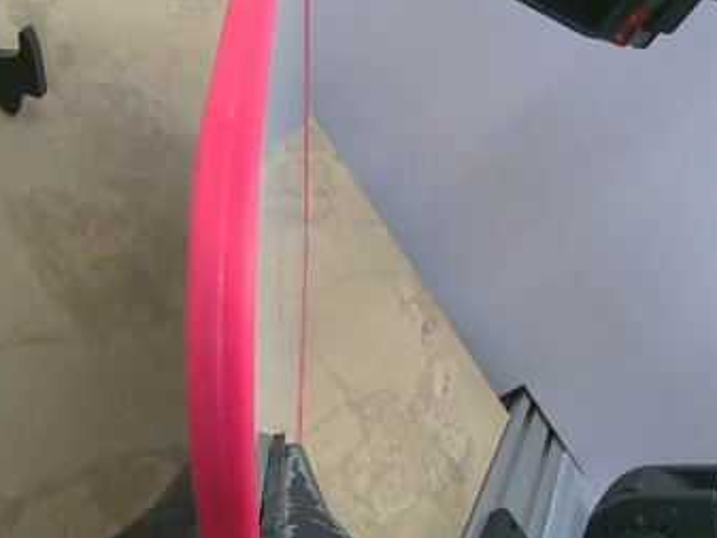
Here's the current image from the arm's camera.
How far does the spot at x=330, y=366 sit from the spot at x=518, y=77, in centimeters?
31.1
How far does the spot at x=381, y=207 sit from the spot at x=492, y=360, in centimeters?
17.0
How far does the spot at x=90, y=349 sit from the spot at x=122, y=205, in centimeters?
10.1
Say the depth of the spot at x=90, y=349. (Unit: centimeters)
34.9
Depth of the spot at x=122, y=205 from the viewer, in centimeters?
42.4
